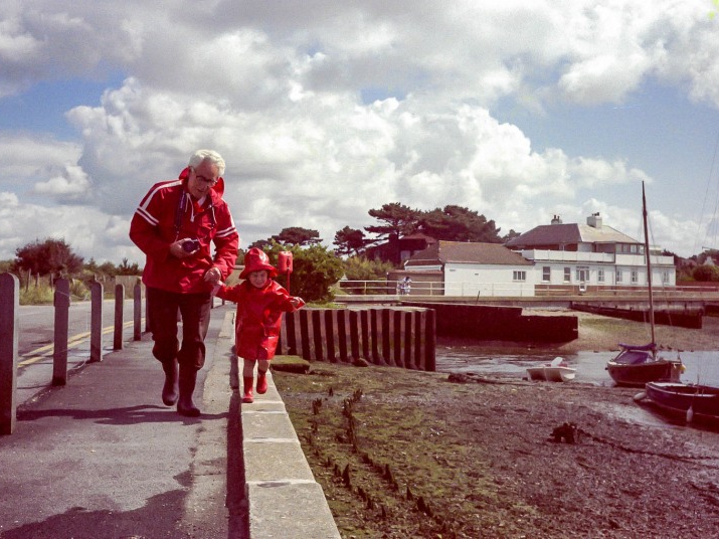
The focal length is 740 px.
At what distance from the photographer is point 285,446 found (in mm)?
4575

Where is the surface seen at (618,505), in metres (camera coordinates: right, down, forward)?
(1.99, 1.81, 5.67)

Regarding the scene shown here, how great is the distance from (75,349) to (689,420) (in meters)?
12.6

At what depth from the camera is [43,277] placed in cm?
4476

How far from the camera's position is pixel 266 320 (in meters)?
6.20

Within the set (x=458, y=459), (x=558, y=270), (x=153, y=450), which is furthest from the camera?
(x=558, y=270)

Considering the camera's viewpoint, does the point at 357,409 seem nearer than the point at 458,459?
No

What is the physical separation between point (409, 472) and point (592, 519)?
1.26 meters

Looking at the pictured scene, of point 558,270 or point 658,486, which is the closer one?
point 658,486

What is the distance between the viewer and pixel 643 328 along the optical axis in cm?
4965

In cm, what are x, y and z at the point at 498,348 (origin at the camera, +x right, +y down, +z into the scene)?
(727, 414, 3888)

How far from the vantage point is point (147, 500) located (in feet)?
12.6

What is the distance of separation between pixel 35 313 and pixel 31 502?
19.7 m

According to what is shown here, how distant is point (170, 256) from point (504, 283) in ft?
208

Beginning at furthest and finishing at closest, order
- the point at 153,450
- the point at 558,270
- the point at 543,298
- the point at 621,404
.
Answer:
the point at 558,270, the point at 543,298, the point at 621,404, the point at 153,450

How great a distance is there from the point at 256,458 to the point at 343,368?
817 cm

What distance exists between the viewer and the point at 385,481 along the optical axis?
4.64m

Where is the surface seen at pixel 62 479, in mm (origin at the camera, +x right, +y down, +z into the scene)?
(-1652, 1168, 4173)

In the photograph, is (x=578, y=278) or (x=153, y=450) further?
(x=578, y=278)

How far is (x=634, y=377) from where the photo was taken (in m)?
25.7

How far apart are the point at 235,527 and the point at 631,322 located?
5241 cm

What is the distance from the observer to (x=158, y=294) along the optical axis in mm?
5765

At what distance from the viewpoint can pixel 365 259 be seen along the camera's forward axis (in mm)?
67688
